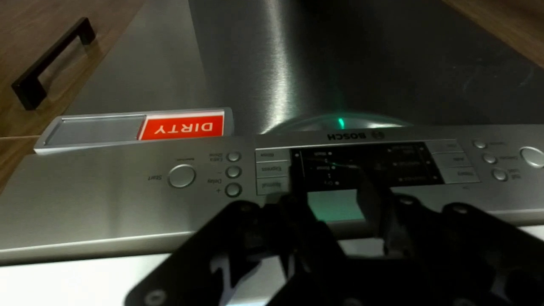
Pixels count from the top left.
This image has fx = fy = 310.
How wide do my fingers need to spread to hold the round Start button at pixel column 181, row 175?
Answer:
2.1 centimeters.
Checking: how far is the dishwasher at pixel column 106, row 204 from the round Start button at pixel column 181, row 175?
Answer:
5.7 centimeters.
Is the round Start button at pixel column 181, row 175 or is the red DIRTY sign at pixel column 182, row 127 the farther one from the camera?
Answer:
The red DIRTY sign.
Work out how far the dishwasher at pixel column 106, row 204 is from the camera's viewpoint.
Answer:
23.2 centimeters.
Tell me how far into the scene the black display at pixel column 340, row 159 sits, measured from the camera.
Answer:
25.8 centimeters.
